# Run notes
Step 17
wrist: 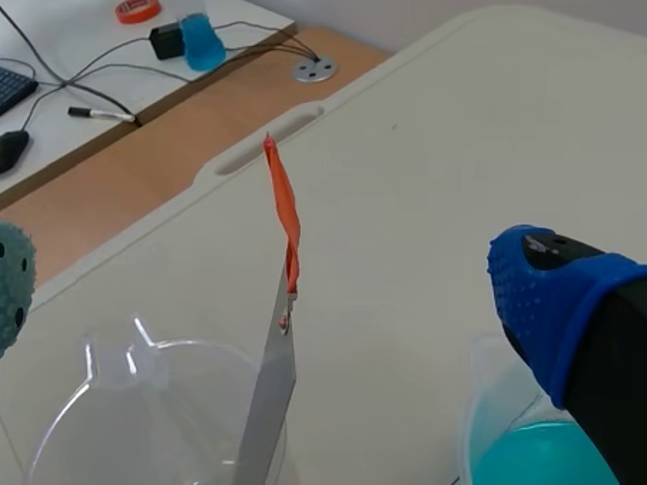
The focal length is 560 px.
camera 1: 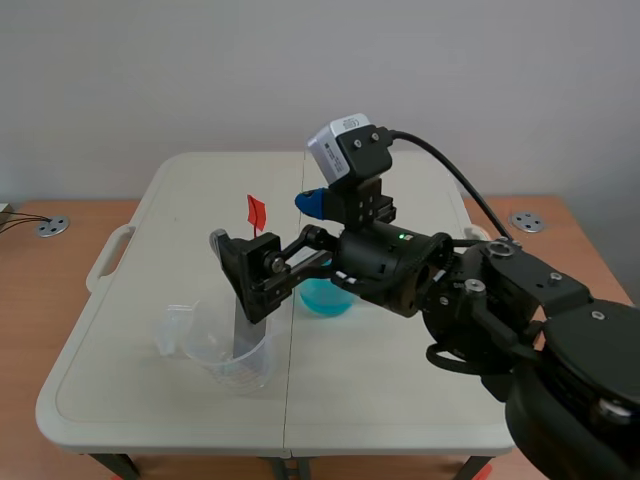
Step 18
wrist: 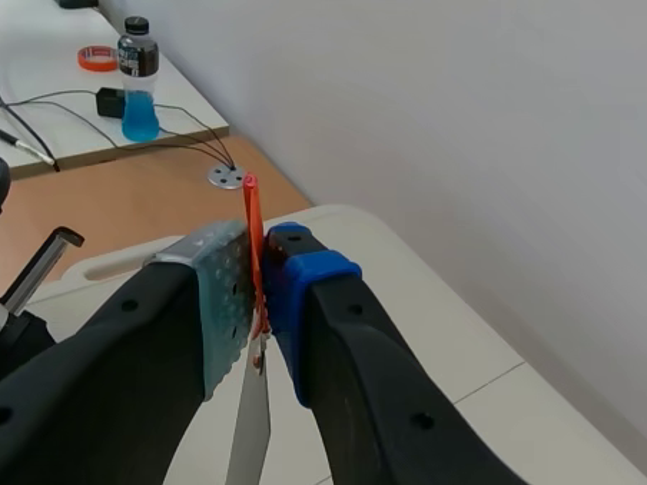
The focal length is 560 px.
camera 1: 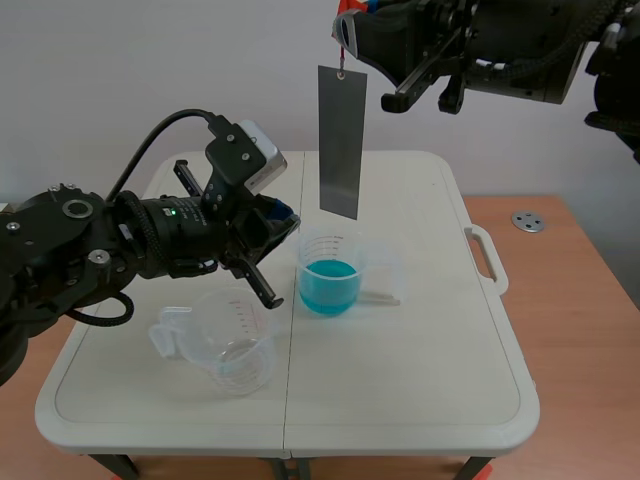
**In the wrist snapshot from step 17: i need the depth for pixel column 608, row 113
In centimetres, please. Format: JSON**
{"result_cm": 39.5}

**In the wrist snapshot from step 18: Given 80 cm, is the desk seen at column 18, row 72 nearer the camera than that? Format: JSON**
{"result": false}

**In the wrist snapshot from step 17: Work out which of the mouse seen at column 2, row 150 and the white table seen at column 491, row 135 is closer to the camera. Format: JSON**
{"result": "white table"}

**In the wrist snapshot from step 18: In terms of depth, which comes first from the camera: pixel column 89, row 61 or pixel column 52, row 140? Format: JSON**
{"result": "pixel column 52, row 140"}

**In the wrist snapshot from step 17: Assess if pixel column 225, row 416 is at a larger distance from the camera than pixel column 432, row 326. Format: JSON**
{"result": false}

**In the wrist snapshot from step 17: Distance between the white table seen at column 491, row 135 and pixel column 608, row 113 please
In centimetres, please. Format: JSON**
{"result_cm": 8.3}

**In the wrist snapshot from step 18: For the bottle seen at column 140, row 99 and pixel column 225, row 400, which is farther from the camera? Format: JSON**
{"result": "bottle seen at column 140, row 99"}

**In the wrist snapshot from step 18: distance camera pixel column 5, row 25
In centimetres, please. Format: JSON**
{"result_cm": 127.0}

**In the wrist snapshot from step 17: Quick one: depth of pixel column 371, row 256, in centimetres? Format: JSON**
{"result_cm": 34.8}

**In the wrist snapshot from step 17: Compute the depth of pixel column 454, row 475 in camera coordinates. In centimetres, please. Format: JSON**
{"result_cm": 25.7}

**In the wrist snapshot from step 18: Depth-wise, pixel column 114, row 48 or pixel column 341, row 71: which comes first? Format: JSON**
{"result": "pixel column 341, row 71"}

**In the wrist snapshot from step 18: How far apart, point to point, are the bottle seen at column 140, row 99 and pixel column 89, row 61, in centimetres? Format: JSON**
{"result_cm": 30.0}

